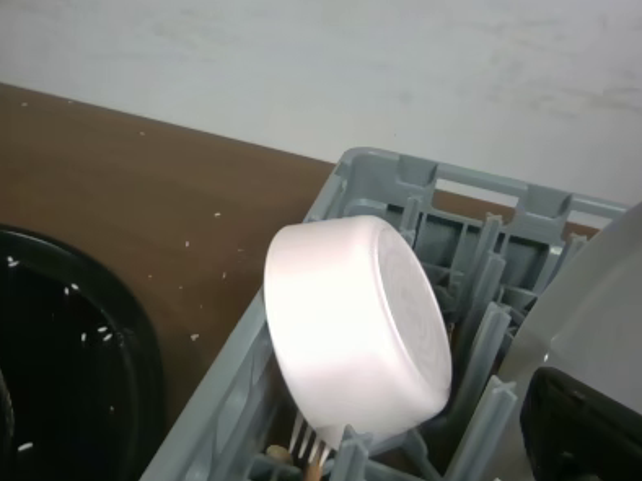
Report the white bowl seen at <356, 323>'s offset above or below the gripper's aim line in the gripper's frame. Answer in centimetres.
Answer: down: 6.7
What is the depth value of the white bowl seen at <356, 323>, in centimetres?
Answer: 21.8
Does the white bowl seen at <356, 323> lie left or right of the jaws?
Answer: right
